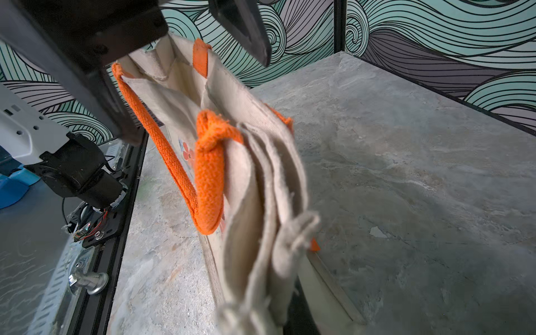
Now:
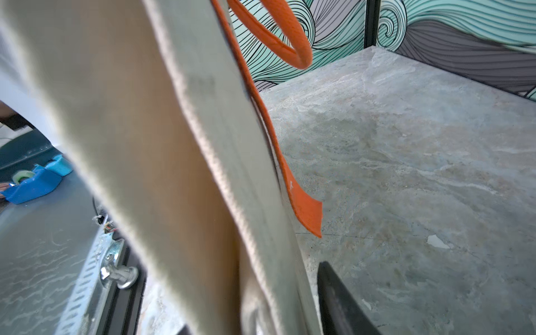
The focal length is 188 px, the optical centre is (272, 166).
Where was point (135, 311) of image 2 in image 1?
[105, 315]
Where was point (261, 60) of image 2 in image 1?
[235, 64]
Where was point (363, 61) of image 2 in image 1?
[331, 66]
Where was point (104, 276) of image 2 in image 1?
[71, 283]
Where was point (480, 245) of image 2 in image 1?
[411, 233]
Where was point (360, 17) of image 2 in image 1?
[329, 23]
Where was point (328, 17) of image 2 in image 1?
[299, 23]
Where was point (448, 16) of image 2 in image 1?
[401, 27]
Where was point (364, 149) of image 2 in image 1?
[325, 151]
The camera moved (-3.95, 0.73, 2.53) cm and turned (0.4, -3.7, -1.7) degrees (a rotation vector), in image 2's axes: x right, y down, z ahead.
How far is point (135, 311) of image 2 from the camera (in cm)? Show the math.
Same point in image 1: (105, 315)
Lens distortion: small, but non-square pixels can throw off triangulation
Depth by eye ≈ 26.5 cm
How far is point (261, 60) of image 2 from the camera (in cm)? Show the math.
Same point in image 1: (235, 64)
Lens distortion: small, but non-square pixels can throw off triangulation
Depth by eye ≈ 63.8 cm
